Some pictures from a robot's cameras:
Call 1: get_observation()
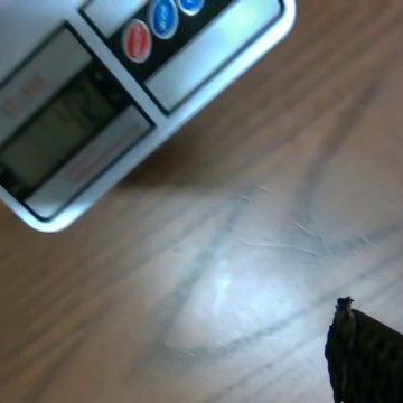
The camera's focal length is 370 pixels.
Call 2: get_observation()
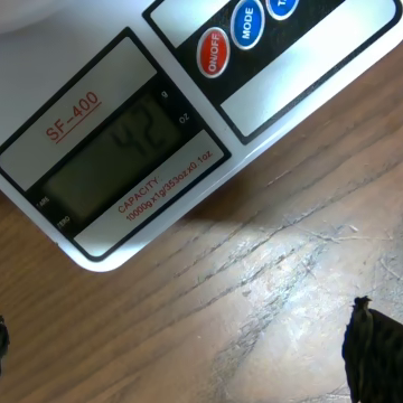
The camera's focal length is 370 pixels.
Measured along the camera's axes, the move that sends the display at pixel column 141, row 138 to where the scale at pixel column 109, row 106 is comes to 11 mm to the left, 10 mm up and 4 mm back.
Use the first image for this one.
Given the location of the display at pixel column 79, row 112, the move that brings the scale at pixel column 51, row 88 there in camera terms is 11 mm to the right, 9 mm down and 4 mm forward.
